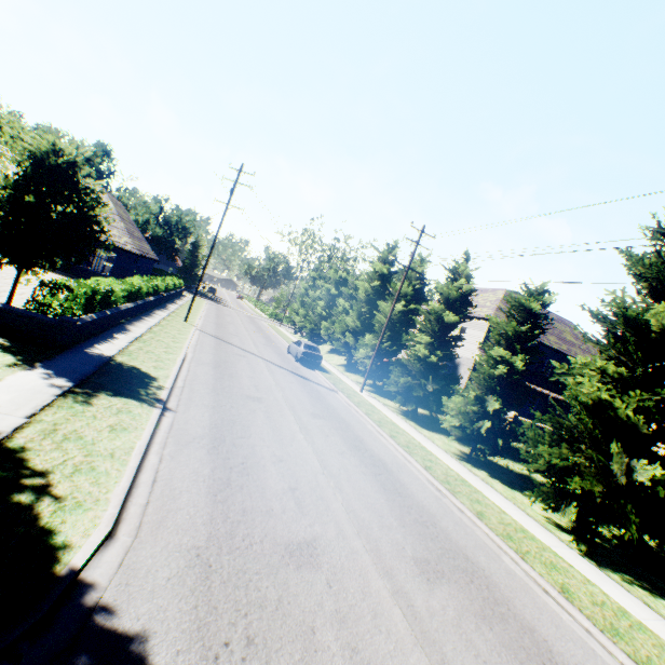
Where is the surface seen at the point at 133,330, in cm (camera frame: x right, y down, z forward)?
(-951, -7, 1644)

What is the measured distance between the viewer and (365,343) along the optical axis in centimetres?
2815

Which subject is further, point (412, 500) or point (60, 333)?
point (60, 333)

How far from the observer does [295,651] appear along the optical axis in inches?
163

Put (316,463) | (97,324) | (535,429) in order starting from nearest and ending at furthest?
(316,463)
(535,429)
(97,324)

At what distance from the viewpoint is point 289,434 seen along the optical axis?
11.1 metres

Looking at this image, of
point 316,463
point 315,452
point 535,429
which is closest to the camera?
point 316,463

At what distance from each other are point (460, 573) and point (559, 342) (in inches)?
1193

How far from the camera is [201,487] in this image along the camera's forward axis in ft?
21.8

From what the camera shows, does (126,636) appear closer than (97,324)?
Yes

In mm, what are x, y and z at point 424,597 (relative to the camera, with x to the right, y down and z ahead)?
(1580, 4543, 5954)

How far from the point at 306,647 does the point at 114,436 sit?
5256mm

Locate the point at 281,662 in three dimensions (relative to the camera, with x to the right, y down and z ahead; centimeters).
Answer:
(-59, 377, 396)

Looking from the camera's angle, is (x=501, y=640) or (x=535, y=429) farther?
(x=535, y=429)

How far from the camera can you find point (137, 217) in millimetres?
60046

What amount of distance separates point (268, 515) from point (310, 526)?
0.85 meters

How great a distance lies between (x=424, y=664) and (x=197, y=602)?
10.3ft

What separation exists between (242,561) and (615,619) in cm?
810

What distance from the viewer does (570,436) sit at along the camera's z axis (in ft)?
42.6

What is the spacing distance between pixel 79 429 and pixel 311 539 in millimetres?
5014

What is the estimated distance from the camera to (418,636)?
508cm

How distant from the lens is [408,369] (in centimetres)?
2264

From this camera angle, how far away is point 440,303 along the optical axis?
21.7 metres
